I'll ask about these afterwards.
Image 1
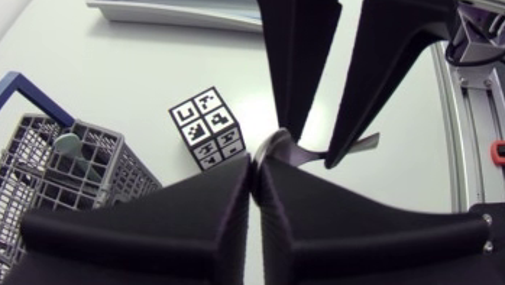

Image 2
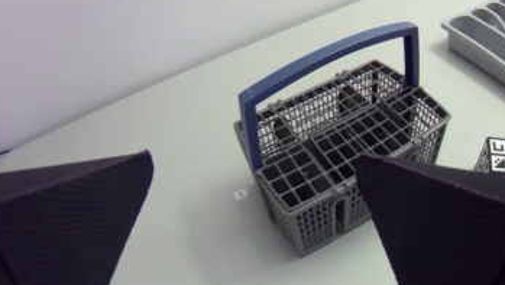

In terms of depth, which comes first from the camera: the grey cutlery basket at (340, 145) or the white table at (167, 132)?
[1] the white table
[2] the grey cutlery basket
[2] the grey cutlery basket

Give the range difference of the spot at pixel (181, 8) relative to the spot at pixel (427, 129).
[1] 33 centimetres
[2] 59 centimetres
[1] 33 centimetres

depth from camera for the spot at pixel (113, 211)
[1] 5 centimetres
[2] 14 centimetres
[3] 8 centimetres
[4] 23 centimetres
[3] 8 centimetres

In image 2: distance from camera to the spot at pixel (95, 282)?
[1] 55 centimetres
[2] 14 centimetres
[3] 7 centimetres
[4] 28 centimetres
[3] 7 centimetres

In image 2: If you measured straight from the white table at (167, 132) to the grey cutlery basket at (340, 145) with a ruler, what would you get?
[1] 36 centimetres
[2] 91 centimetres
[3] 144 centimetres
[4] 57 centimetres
[1] 36 centimetres

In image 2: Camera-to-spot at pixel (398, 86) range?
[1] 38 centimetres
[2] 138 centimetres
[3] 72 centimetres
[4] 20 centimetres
[1] 38 centimetres

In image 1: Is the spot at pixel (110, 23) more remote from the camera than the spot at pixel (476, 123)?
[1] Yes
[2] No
[1] Yes

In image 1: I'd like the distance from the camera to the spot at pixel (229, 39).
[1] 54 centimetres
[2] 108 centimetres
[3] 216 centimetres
[1] 54 centimetres

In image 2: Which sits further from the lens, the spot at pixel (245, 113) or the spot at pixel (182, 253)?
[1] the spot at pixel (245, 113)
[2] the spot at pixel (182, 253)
[2] the spot at pixel (182, 253)

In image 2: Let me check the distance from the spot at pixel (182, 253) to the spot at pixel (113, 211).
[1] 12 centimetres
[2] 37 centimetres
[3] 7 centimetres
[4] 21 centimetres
[2] 37 centimetres

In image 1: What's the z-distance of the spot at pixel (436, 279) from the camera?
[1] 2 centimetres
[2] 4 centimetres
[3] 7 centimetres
[2] 4 centimetres

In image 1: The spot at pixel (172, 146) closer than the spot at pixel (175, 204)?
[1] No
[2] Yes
[1] No

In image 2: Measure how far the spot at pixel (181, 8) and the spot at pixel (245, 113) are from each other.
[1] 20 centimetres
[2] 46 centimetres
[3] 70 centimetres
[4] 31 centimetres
[2] 46 centimetres

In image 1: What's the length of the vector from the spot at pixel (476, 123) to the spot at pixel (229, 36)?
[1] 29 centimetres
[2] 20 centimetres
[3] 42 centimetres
[3] 42 centimetres

